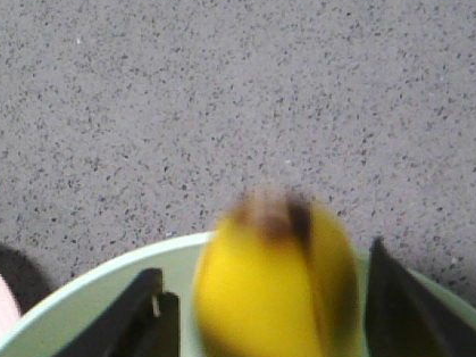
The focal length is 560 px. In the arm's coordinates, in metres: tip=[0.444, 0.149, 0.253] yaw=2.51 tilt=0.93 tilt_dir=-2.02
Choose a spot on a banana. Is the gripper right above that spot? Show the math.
Banana: pixel (275, 283)
Where the gripper would land: (272, 305)
Offset right in the image ≈ 0.004 m
Offset up in the image ≈ -0.001 m
Image right, in the arm's axes = (cos(yaw), sin(yaw)) = (cos(2.51), sin(2.51)) = (-0.807, 0.590)
Image up, in the arm's axes = (-sin(yaw), cos(yaw)) = (-0.590, -0.807)
Move = offset right × image right + offset up × image up = 0.004 × (-0.807, 0.590) + (-0.001) × (-0.590, -0.807) = (-0.003, 0.003) m
New position = tip + move = (0.444, 0.149) + (-0.003, 0.003) = (0.441, 0.152) m
Distance to move = √((-0.003)² + 0.003²) = 0.004 m
Lined up (within 0.02 m)? 0.004 < 0.02, so yes
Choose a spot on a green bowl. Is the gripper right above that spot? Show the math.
Green bowl: pixel (63, 315)
Where the gripper would land: (272, 305)
Offset right in the image ≈ -0.074 m
Offset up in the image ≈ 0.014 m
Image right, in the arm's axes = (cos(yaw), sin(yaw)) = (cos(2.51), sin(2.51)) = (-0.807, 0.590)
Image up, in the arm's axes = (-sin(yaw), cos(yaw)) = (-0.590, -0.807)
Move = offset right × image right + offset up × image up = -0.074 × (-0.807, 0.590) + 0.014 × (-0.590, -0.807) = (0.051, -0.055) m
New position = tip + move = (0.444, 0.149) + (0.051, -0.055) = (0.495, 0.094) m
Distance to move = √(0.051² + (-0.055)²) = 0.075 m
Lined up (within 0.02 m)? 0.075 ≥ 0.02, so no
